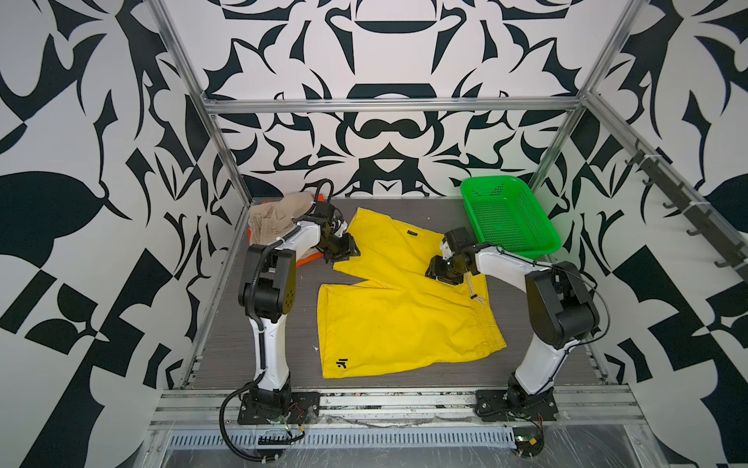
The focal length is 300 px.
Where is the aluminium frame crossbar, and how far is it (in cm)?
(330, 104), 96.4 cm
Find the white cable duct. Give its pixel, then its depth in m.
(464, 435), 0.718 m
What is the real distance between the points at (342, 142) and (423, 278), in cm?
56.9
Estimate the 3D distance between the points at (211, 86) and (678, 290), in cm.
135.4
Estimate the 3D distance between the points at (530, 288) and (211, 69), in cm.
104.3
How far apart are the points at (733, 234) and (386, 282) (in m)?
0.78
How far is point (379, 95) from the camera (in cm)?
95.1
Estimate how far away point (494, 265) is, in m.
0.65
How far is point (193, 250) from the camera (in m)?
0.93
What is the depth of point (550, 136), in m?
1.07
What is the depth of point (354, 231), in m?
1.14
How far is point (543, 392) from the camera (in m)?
0.63
